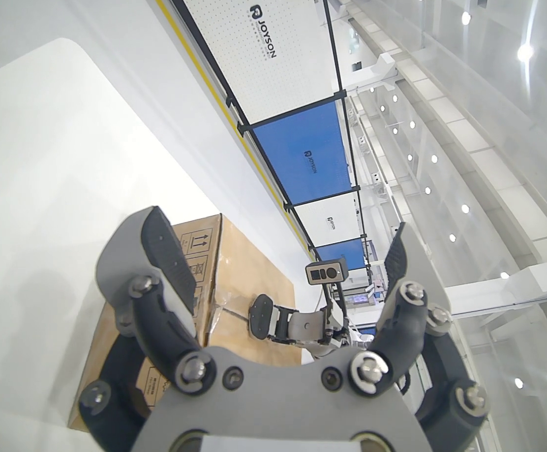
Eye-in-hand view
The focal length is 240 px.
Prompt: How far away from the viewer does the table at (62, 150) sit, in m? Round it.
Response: 0.29 meters

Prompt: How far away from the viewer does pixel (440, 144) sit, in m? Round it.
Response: 5.22 meters

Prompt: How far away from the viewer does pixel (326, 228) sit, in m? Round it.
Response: 3.90 meters

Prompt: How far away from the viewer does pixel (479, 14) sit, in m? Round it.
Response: 3.45 meters

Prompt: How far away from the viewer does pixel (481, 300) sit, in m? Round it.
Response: 4.19 meters

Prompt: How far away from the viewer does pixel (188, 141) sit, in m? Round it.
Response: 1.61 meters

